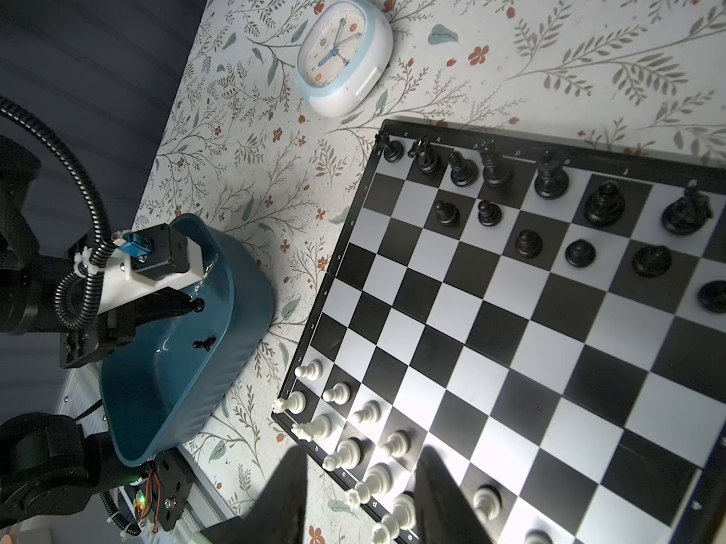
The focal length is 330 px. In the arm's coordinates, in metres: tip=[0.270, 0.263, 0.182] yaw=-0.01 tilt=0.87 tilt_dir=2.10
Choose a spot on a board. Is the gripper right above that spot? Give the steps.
Board: pixel (587, 395)
Where the gripper would land: (479, 406)
Offset right in the picture ≈ 0.062 m
Offset up in the picture ≈ 0.009 m
Picture right, in the arm's axes = (cos(yaw), sin(yaw)) = (cos(-0.01), sin(-0.01)) = (1.000, -0.010)
Picture up, in the arm's axes = (-sin(yaw), cos(yaw)) = (0.010, 1.000)
Move = offset right · picture right + offset up · picture up = 0.062 · (1.000, -0.010) + 0.009 · (0.010, 1.000) = (0.062, 0.008) m
New position = tip + move = (0.270, 0.263) + (0.062, 0.008) = (0.332, 0.271) m
Distance to move = √(0.062² + 0.008²) = 0.063 m
Lined up (within 0.02 m)? 0.063 ≥ 0.02, so no
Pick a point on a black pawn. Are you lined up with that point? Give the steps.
Black pawn: pixel (721, 297)
Where the gripper would land: (479, 406)
Offset right in the picture ≈ 0.122 m
Offset up in the picture ≈ 0.055 m
Picture right, in the arm's axes = (cos(yaw), sin(yaw)) = (cos(-0.01), sin(-0.01)) = (1.000, -0.010)
Picture up, in the arm's axes = (-sin(yaw), cos(yaw)) = (0.010, 1.000)
Move = offset right · picture right + offset up · picture up = 0.122 · (1.000, -0.010) + 0.055 · (0.010, 1.000) = (0.123, 0.054) m
New position = tip + move = (0.270, 0.263) + (0.123, 0.054) = (0.393, 0.317) m
Distance to move = √(0.123² + 0.054²) = 0.134 m
Lined up (within 0.02 m)? 0.134 ≥ 0.02, so no
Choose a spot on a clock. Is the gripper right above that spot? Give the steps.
Clock: pixel (344, 55)
Where the gripper would land: (479, 406)
Offset right in the picture ≈ -0.096 m
Offset up in the picture ≈ 0.302 m
Picture right, in the arm's axes = (cos(yaw), sin(yaw)) = (cos(-0.01), sin(-0.01)) = (1.000, -0.010)
Picture up, in the arm's axes = (-sin(yaw), cos(yaw)) = (0.010, 1.000)
Move = offset right · picture right + offset up · picture up = -0.096 · (1.000, -0.010) + 0.302 · (0.010, 1.000) = (-0.093, 0.303) m
New position = tip + move = (0.270, 0.263) + (-0.093, 0.303) = (0.177, 0.566) m
Distance to move = √((-0.093)² + 0.303²) = 0.317 m
Lined up (within 0.02 m)? 0.317 ≥ 0.02, so no
